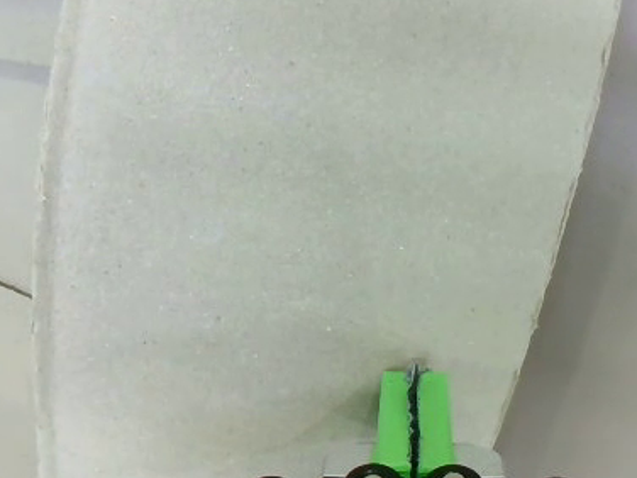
For this photo, is the point at [148, 456] or the point at [282, 87] closer to the camera?
A. the point at [148, 456] B. the point at [282, 87]
B
How far is the point at [282, 87] to the point at [117, 360]?
A. 3 inches B. 6 inches
A
camera to the point at [382, 133] distance pls
A. 1 inch B. 5 inches C. 2 inches
B
How far away does the point at [197, 51] sit from the point where this was shot?
A. 12 inches B. 4 inches C. 7 inches
B
depth from camera for the point at [222, 273]
A. 5 inches B. 7 inches
A
Tell me the distance from the camera to the point at [117, 360].
A. 11 inches B. 5 inches
B
